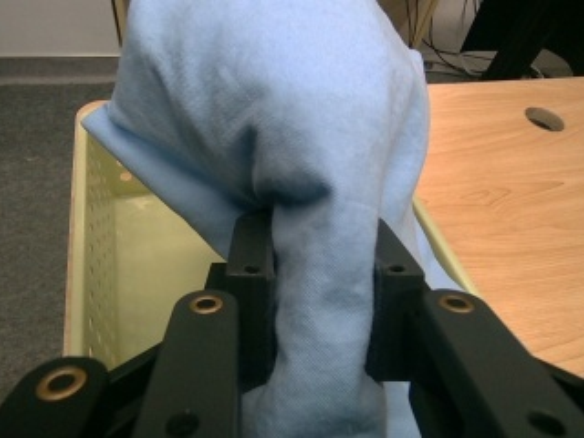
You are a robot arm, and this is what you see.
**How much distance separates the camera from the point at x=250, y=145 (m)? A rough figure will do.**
0.09 m

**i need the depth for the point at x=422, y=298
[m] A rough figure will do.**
0.08 m

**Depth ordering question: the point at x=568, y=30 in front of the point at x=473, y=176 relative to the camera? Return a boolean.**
false

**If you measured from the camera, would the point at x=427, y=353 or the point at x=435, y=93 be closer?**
the point at x=427, y=353

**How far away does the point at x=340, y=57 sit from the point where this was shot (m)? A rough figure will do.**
0.08 m

